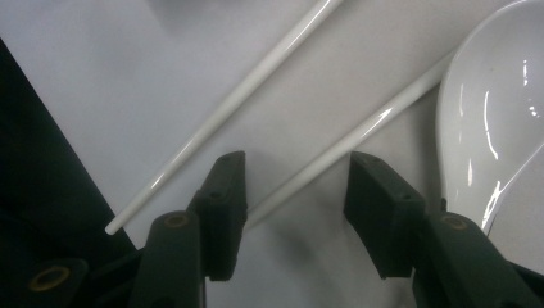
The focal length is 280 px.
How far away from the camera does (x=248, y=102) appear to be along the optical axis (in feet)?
0.356

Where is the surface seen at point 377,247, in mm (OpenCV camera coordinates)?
(28, 24, 73)

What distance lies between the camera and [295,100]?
0.353ft

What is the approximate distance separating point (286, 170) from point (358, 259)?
0.045 metres

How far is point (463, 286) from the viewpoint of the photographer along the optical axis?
0.047m

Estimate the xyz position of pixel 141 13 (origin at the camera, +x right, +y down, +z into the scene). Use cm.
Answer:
(-5.1, -5.5, 10.9)

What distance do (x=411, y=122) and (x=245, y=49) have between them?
0.070 meters

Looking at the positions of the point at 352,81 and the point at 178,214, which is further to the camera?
the point at 352,81

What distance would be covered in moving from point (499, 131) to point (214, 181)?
0.331 ft

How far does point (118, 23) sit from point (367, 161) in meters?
0.108

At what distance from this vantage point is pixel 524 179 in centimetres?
10.5

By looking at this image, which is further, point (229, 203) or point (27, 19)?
point (27, 19)

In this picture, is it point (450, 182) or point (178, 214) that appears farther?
point (450, 182)

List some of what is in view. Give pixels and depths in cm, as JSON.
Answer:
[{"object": "white chopstick", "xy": [334, 157], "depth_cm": 10.7}, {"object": "white ceramic spoon", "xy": [493, 109], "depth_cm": 9.7}]

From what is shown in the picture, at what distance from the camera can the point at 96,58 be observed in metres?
0.111

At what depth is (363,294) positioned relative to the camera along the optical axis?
0.110 metres

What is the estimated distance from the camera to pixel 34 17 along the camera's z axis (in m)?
0.111

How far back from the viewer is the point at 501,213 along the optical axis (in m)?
0.106
